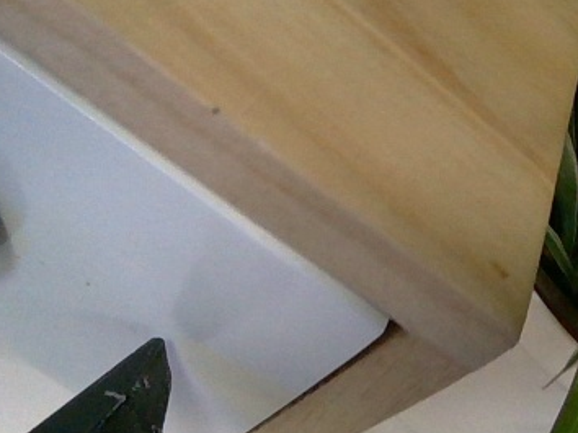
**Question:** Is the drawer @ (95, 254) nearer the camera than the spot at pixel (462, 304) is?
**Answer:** no

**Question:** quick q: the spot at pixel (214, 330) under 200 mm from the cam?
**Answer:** yes

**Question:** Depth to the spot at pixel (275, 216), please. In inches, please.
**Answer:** 3.2 in

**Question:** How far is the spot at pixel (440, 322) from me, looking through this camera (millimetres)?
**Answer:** 81 mm

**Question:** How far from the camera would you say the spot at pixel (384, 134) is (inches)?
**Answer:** 3.3 in

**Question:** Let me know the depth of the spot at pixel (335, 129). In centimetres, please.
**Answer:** 8.1 cm

